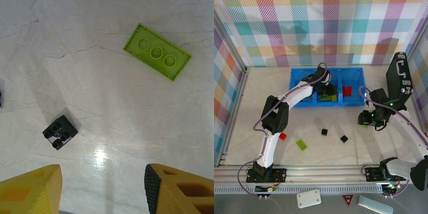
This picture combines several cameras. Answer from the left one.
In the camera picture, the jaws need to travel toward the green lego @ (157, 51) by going up.
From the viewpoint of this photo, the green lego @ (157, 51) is 0.195 m away.
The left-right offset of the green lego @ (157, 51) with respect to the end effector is 0.058 m right.
